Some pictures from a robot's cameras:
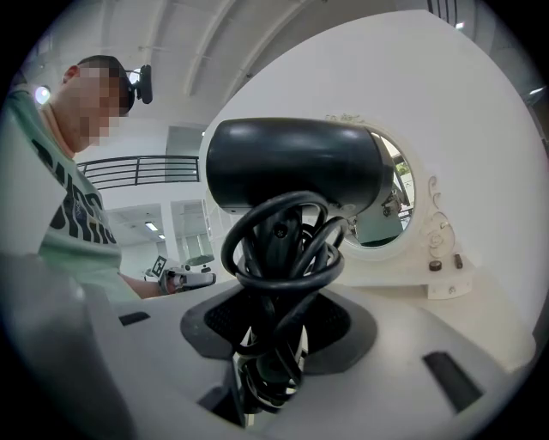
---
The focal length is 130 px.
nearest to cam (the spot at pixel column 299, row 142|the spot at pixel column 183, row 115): The spot at pixel column 299, row 142
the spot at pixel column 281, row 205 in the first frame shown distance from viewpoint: 8 centimetres
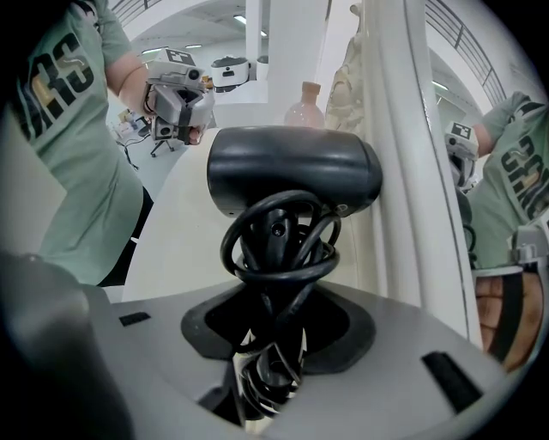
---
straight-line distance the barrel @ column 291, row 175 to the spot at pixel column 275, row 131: 3 centimetres
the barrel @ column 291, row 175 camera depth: 8 centimetres
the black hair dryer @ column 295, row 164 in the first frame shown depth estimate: 8 centimetres
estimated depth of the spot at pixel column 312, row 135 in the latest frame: 8 centimetres
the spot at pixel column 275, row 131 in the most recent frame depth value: 8 centimetres
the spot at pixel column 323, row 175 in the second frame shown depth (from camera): 8 centimetres
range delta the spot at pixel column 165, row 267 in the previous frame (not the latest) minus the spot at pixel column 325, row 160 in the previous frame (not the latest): 18 centimetres
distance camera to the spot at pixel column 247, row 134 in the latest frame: 8 centimetres
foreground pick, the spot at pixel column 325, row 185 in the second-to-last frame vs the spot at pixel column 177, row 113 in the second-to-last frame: The spot at pixel column 325, row 185 in the second-to-last frame
